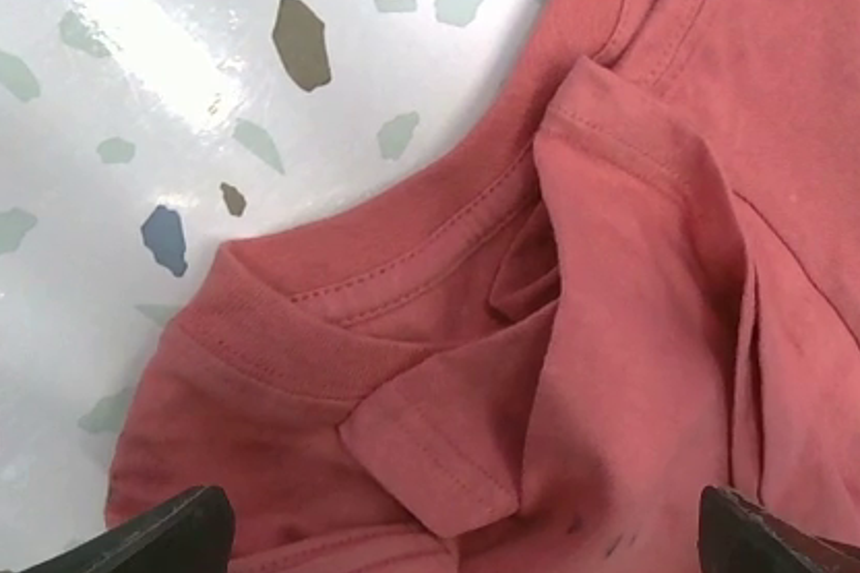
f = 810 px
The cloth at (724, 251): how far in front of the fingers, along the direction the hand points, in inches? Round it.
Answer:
3 in.
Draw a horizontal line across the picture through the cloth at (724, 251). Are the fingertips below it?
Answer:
Yes.
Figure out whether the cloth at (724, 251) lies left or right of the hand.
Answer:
Right.
